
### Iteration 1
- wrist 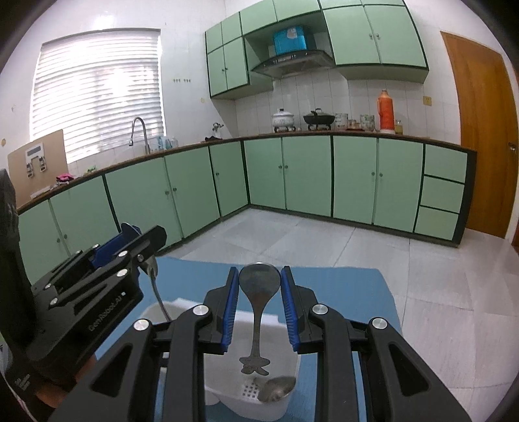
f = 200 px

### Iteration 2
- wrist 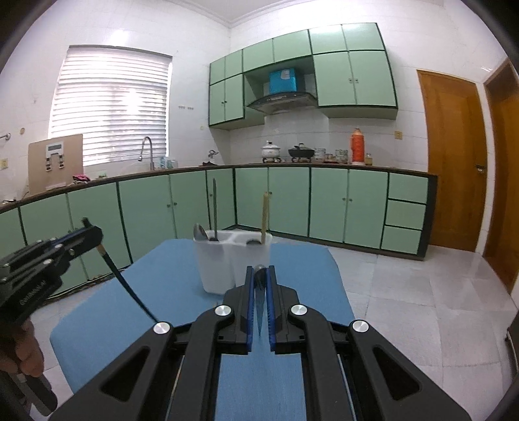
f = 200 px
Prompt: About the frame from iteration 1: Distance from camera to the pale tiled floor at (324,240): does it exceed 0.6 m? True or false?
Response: True.


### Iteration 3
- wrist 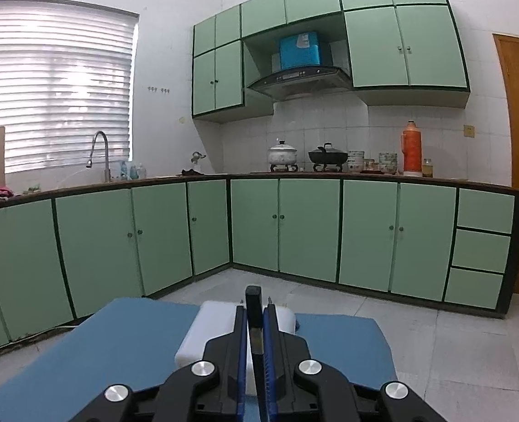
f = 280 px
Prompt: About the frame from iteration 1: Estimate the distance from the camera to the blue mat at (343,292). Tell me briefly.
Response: 0.31 m.

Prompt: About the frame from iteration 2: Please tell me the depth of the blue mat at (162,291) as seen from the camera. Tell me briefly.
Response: It's roughly 0.39 m from the lens.

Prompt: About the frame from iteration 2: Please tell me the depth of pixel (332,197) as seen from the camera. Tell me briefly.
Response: That's 1.71 m.

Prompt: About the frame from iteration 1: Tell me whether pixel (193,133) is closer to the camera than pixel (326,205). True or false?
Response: False.

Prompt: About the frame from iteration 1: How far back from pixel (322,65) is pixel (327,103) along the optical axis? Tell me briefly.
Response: About 0.28 m.

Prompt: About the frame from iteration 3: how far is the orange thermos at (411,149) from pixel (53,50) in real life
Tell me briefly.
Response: 2.50 m or so.

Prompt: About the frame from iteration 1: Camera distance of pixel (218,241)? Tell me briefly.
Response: That's 1.57 m.

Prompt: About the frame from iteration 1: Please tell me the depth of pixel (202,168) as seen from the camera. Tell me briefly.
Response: 1.60 m.

